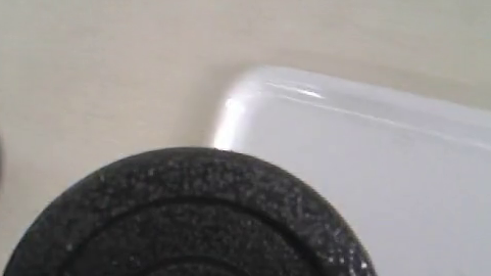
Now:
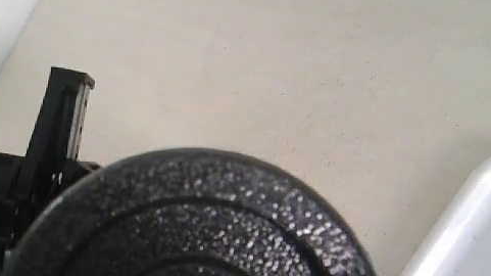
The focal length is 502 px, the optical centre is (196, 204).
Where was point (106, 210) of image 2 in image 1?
moved
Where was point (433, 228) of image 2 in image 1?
hidden
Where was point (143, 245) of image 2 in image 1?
moved
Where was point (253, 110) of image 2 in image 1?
[33, 80]
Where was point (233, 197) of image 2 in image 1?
moved
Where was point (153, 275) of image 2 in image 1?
moved
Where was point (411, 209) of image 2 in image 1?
hidden
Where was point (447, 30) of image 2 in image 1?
out of view
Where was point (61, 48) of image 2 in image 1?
out of view
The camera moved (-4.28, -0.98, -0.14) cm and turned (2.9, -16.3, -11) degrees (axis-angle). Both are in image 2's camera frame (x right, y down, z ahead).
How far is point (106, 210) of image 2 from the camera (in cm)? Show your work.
Same point in image 1: it moved, so can't triangulate
Estimated depth ≈ 10.8 cm
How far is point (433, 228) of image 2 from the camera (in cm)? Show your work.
Same point in image 1: hidden, so can't triangulate
Estimated depth ≈ 29.9 cm
